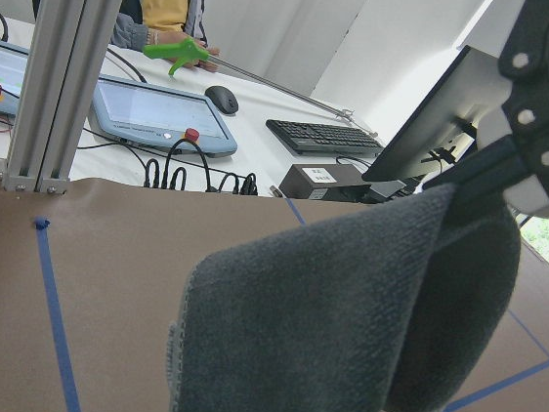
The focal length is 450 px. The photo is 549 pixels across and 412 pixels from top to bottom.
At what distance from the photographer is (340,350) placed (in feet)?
0.570

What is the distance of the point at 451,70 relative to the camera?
807mm

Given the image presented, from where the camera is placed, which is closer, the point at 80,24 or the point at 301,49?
the point at 80,24

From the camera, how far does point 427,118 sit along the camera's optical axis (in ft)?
2.902

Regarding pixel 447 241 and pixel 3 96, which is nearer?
pixel 447 241

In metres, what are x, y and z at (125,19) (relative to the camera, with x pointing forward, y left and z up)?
(1.219, 0.400, 0.503)

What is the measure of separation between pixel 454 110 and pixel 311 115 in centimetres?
59.7

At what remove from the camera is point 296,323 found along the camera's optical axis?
189 millimetres

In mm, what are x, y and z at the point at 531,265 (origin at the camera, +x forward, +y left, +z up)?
(1112, -633, -145)

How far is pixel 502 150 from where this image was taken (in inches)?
6.38

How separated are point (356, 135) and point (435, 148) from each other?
435 mm

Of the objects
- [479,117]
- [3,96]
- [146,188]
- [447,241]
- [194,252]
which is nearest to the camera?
[447,241]

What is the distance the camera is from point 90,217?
1.792ft

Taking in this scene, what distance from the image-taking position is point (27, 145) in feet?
1.590

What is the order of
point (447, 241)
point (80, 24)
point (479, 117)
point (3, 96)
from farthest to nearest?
1. point (479, 117)
2. point (3, 96)
3. point (80, 24)
4. point (447, 241)

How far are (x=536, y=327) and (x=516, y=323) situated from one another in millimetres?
66

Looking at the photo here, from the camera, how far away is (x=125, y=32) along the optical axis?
120.9cm

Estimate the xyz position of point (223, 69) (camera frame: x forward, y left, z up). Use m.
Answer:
(1.394, 0.158, 0.419)

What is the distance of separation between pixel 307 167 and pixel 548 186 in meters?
0.866

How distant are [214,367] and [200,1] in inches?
59.61

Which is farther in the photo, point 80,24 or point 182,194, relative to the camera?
point 182,194

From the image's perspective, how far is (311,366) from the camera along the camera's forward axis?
18.3 centimetres

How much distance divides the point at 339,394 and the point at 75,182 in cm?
49.3
